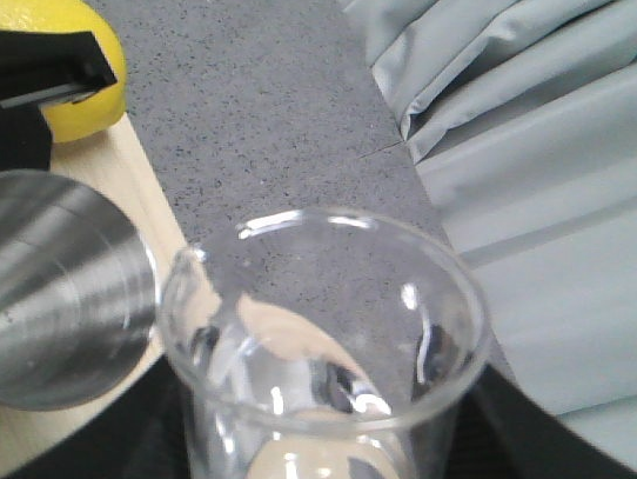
- sensor-to-point (490, 412) distance (cm): 8.4
- jigger pixel: (44, 295)
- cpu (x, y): No cpu in this image
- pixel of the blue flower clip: Can't see any blue flower clip
